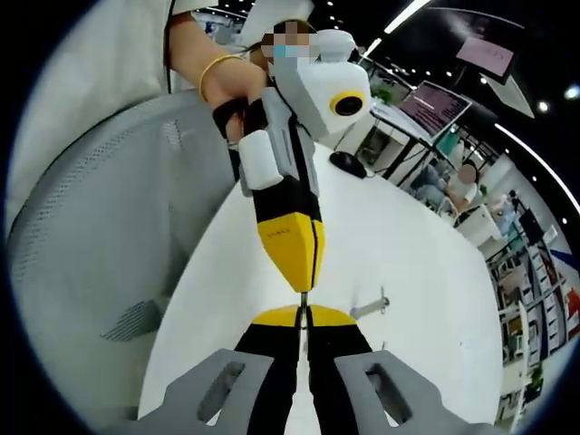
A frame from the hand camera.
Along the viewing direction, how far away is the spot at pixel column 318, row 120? 13.8 centimeters
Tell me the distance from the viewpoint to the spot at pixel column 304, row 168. 14.4 centimeters
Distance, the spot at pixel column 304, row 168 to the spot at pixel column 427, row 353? 37.5 centimeters
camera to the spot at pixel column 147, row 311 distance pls 17.5 centimeters
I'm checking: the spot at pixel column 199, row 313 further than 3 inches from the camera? yes
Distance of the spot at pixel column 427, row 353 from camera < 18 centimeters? no
